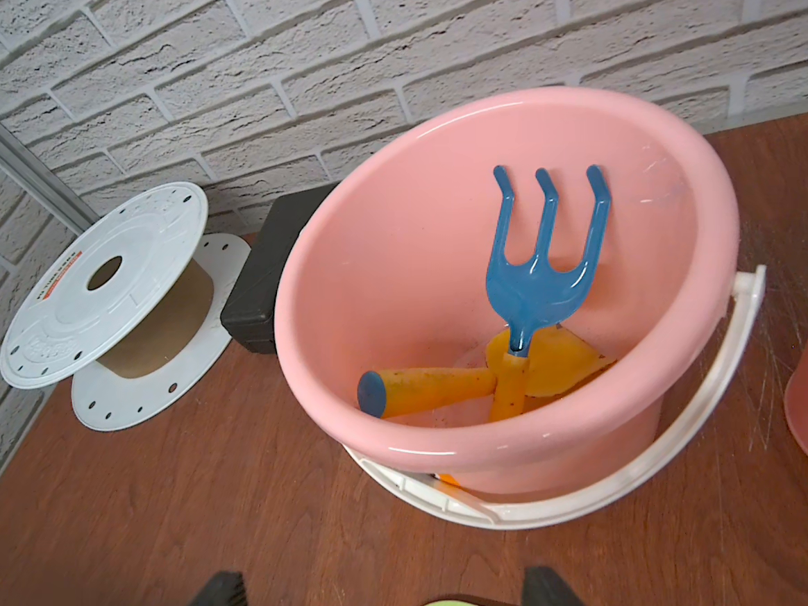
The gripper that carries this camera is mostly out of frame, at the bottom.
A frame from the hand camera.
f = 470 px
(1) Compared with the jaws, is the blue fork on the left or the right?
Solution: right
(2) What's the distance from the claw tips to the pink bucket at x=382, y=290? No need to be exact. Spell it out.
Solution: twenty-three centimetres
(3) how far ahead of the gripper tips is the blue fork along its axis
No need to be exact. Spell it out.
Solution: twenty-one centimetres
